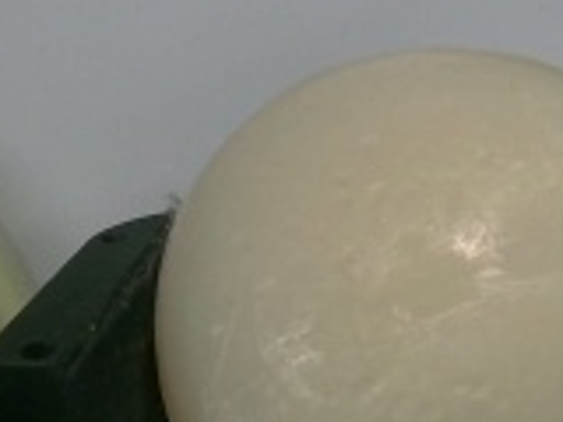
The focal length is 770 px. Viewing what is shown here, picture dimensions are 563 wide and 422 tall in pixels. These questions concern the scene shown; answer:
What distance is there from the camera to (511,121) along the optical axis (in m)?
0.077

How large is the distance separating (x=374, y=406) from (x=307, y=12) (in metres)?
0.201

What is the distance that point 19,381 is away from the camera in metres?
0.069

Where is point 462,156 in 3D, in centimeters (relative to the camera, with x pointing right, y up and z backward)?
(1.8, 0.5, -7.5)

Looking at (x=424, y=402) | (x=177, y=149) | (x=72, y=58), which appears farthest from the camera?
(x=72, y=58)

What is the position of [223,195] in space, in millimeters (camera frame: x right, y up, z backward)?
(-6, 2, -83)

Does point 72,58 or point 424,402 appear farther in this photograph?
point 72,58

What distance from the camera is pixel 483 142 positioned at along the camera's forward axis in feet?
0.247

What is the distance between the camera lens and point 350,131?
0.080 m

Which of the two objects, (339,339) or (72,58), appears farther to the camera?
(72,58)

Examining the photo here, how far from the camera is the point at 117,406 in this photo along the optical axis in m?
0.077

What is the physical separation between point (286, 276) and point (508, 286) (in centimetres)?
2.1

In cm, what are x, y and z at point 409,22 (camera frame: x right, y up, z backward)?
(4.2, 6.1, -24.7)

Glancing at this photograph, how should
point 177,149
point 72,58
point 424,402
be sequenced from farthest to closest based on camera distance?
point 72,58
point 177,149
point 424,402

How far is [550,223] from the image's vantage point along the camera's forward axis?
71 mm

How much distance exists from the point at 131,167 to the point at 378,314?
0.161m

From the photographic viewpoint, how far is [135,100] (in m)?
0.234

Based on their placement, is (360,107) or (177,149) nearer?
(360,107)

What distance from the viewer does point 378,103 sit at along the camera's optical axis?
81 mm

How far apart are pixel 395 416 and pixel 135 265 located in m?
0.034

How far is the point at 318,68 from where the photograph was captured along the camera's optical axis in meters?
0.238
